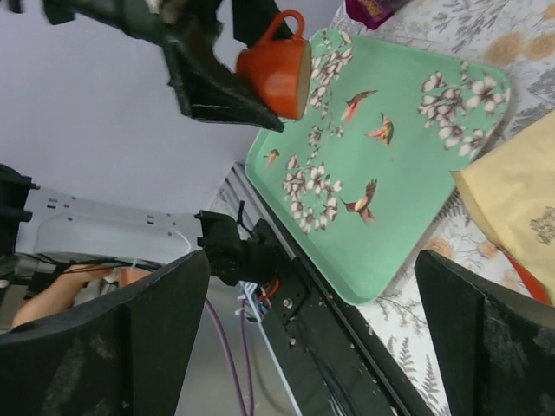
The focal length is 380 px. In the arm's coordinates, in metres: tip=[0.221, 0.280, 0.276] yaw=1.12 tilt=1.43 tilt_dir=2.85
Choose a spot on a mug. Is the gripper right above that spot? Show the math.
Mug: pixel (273, 64)
Spot straight below the gripper: (549, 333)
Error right in the picture ≈ -0.067 m
Error up in the picture ≈ 0.184 m
Picture right, in the arm's axes = (cos(yaw), sin(yaw)) = (cos(1.12), sin(1.12)) = (0.436, 0.900)
Picture up, in the arm's axes = (-sin(yaw), cos(yaw)) = (-0.900, 0.436)
Move = error right · picture right + error up · picture up = -0.067 · (0.436, 0.900) + 0.184 · (-0.900, 0.436) = (-0.195, 0.020) m
Target = tip + move = (0.221, 0.280) + (-0.195, 0.020) = (0.026, 0.300) m
Length of the move = √((-0.195)² + 0.020²) = 0.196 m
Lined up (within 0.02 m)? 0.196 ≥ 0.02, so no
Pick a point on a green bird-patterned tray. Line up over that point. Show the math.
Green bird-patterned tray: pixel (349, 173)
Spot straight below the gripper: (549, 333)
Error right in the picture ≈ -0.191 m
Error up in the picture ≈ 0.242 m
Picture right, in the arm's axes = (cos(yaw), sin(yaw)) = (cos(1.12), sin(1.12)) = (0.436, 0.900)
Picture up, in the arm's axes = (-sin(yaw), cos(yaw)) = (-0.900, 0.436)
Move = error right · picture right + error up · picture up = -0.191 · (0.436, 0.900) + 0.242 · (-0.900, 0.436) = (-0.301, -0.066) m
Target = tip + move = (0.221, 0.280) + (-0.301, -0.066) = (-0.080, 0.214) m
Length of the move = √((-0.301)² + (-0.066)²) = 0.308 m
Lined up before the move (within 0.02 m)? 0.308 ≥ 0.02, so no
